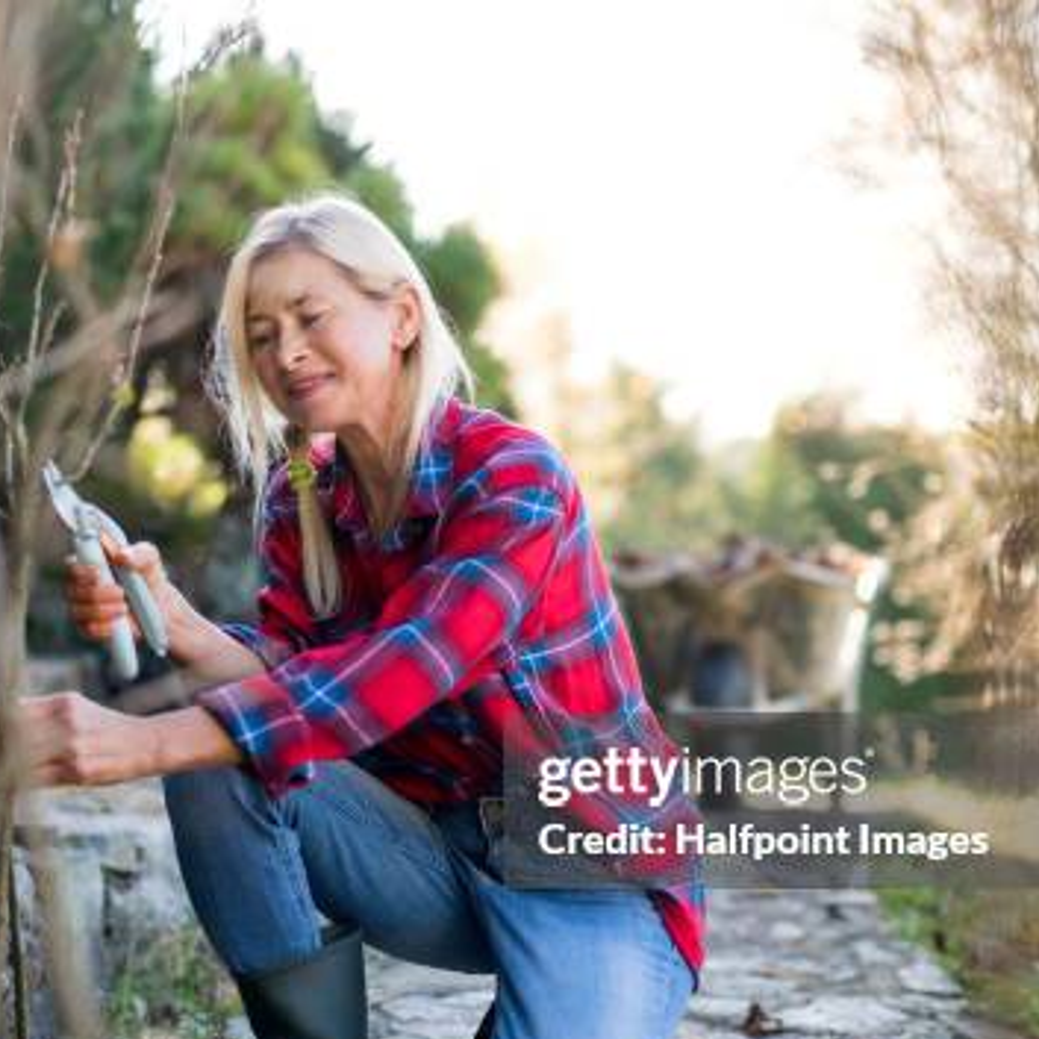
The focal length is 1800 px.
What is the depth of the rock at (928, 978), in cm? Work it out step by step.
Edge pixels: (896, 974), (958, 986)
Actual span ≈ 14.3 cm
Apparent span = √((958 - 896)² + (986 - 974)²) = 63 px
Distance from the camera = focal length × actual span / apparent span = 1800 × 14.3 / 63 = 408.6 cm
